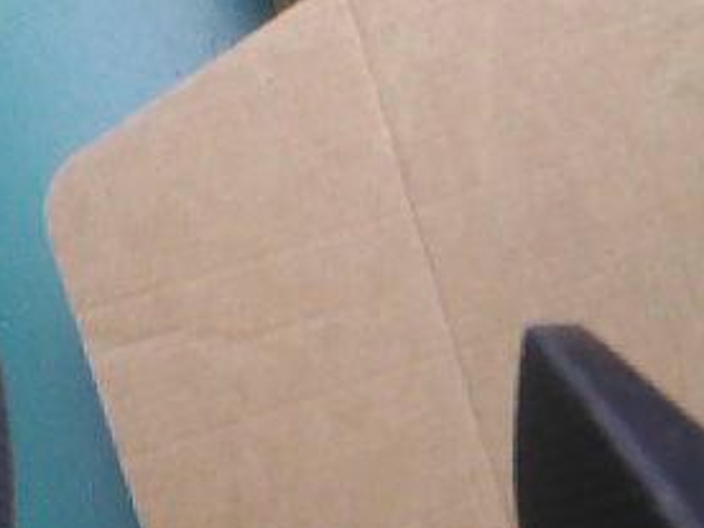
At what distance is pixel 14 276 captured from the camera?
1.352ft

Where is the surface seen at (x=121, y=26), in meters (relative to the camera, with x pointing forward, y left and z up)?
(0.438, 0.082, 0.084)

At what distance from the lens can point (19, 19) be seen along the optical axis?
0.438 m

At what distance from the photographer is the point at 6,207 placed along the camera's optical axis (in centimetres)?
41.8

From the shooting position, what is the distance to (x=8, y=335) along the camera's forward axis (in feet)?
1.334

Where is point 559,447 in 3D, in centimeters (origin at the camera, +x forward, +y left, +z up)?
(10.8, -1.7, -1.5)

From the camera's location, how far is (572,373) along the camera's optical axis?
10.8cm

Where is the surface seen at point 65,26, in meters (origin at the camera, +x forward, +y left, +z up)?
(0.437, 0.102, 0.084)

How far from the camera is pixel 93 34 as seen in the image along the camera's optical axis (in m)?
0.437

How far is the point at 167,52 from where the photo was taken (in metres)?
0.436

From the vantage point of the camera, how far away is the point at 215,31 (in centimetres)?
43.9

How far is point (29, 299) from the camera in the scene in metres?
0.410
